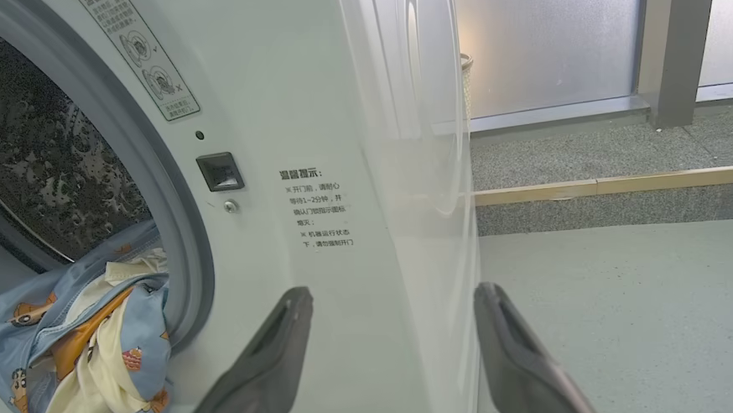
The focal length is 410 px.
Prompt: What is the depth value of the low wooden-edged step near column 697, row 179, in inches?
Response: 31.5 in

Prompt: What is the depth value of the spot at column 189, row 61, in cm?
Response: 21.8 cm

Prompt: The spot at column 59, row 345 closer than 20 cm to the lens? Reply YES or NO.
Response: NO

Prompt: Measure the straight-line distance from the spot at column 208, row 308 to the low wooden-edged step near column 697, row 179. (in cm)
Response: 94.4 cm

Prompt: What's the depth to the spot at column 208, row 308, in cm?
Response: 32.3 cm

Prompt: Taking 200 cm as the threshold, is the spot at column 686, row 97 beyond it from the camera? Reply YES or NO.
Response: NO

